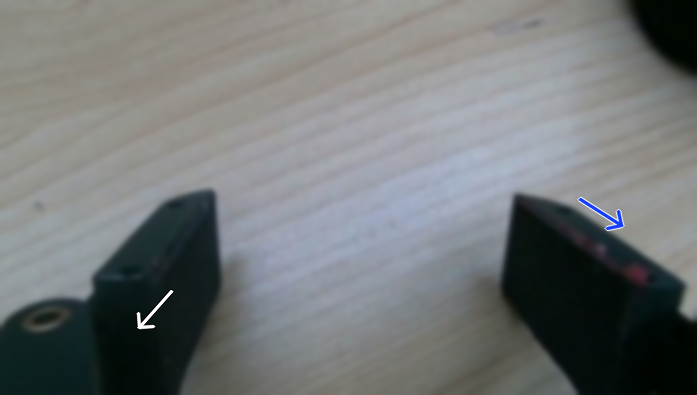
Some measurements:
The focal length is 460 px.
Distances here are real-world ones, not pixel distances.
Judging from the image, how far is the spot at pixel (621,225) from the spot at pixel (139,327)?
5.9 inches.

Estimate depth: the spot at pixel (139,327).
2.5 inches.

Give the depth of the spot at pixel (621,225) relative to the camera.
6.1 inches.

